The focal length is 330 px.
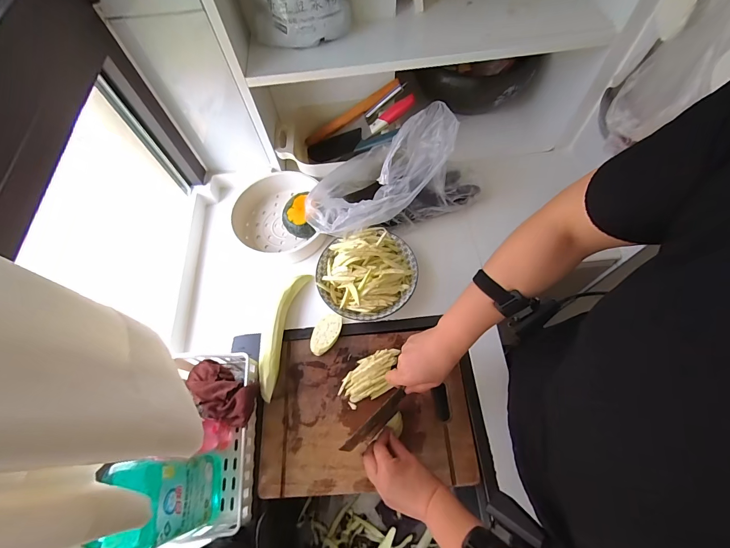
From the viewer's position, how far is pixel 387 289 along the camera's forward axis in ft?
2.11

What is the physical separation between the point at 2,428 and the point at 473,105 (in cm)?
95.5

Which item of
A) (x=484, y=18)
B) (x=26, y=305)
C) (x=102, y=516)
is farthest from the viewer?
(x=484, y=18)

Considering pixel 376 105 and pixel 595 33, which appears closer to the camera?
pixel 595 33

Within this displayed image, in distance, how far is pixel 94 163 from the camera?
0.70m

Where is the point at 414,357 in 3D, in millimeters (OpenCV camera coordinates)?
(75, 127, 506)

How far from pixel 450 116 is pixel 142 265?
74.5 centimetres

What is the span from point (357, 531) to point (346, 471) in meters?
0.23

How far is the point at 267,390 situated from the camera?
58.5 centimetres

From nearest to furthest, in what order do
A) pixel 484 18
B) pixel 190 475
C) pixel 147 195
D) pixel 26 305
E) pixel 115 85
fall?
1. pixel 26 305
2. pixel 190 475
3. pixel 115 85
4. pixel 484 18
5. pixel 147 195

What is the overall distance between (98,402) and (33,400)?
0.05 meters

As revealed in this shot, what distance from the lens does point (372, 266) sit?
631mm

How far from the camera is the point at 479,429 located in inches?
22.35

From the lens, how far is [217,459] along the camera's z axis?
58.0cm

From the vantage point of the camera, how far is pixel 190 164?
732mm

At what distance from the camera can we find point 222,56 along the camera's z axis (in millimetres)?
577

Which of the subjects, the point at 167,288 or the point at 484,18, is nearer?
the point at 484,18

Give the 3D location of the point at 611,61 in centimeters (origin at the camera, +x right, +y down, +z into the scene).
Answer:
(47.1, -40.6, 63.8)

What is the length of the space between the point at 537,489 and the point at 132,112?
2.835 feet

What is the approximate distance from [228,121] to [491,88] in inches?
24.07

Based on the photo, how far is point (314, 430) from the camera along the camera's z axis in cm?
58.6

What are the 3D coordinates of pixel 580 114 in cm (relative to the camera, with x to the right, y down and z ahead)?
(47.5, -35.1, 73.7)

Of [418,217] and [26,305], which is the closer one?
[26,305]
